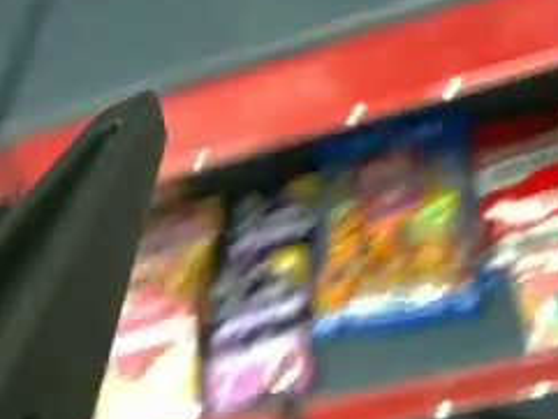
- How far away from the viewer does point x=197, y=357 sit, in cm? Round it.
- Depth: 81 cm.
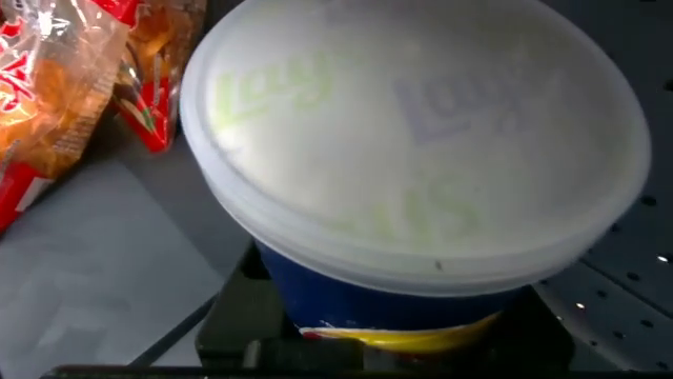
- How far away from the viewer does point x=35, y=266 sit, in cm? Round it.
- Depth: 25 cm.
